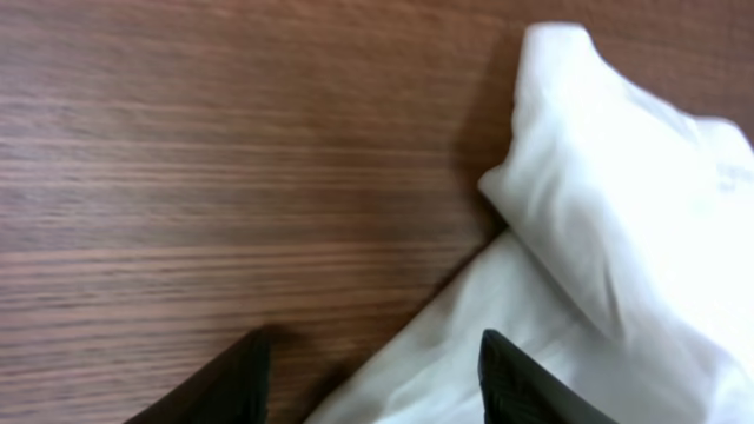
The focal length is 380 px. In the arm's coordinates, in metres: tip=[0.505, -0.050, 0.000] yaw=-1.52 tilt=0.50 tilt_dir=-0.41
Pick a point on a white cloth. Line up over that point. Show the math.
White cloth: at (610, 284)
Going straight down, the gripper lands at: (362, 330)
Gap right in the picture ≈ 0.081 m
Gap up in the picture ≈ 0.011 m
Picture right, in the arm's axes = (cos(yaw), sin(yaw)) = (cos(-1.52), sin(-1.52)) = (0.051, -0.999)
Picture up, in the arm's axes = (-sin(yaw), cos(yaw)) = (0.999, 0.051)
Move = gap right * picture right + gap up * picture up = 0.081 * (0.051, -0.999) + 0.011 * (0.999, 0.051) = (0.015, -0.080) m
Target = tip + move = (0.505, -0.050) + (0.015, -0.080) = (0.520, -0.130) m
Length of the move = sqrt(0.015^2 + (-0.080)^2) = 0.081 m
Lined up before moving (within 0.02 m)? 0.081 >= 0.02, so no
